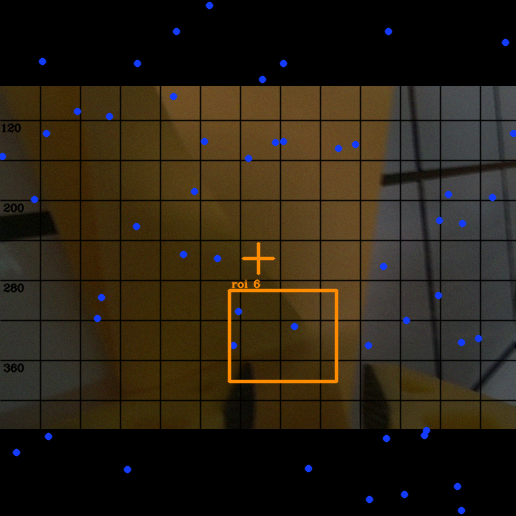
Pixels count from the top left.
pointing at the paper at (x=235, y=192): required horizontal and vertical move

Needs 0.016 metres left and 0.032 metres up to point at the paper at (x=235, y=192).

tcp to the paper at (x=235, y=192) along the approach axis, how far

It's 0.023 metres.

